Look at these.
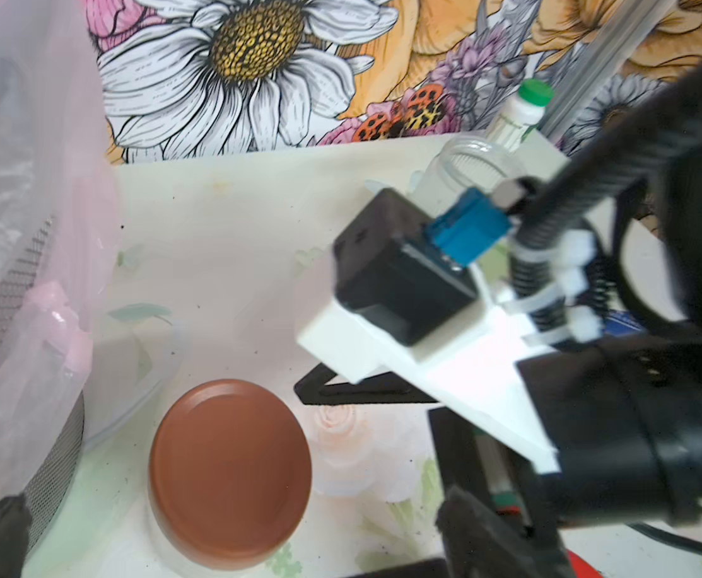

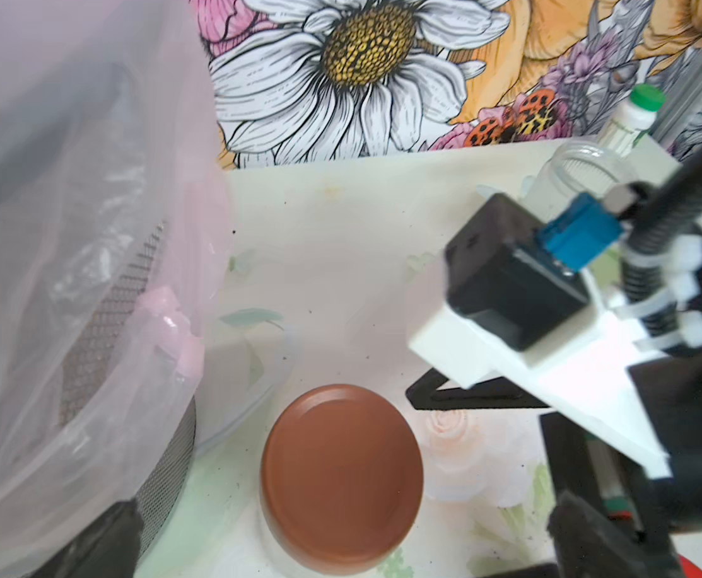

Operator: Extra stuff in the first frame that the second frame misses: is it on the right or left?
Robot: right
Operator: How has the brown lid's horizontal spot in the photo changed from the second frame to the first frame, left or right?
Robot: left
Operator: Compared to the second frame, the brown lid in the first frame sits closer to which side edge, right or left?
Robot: left
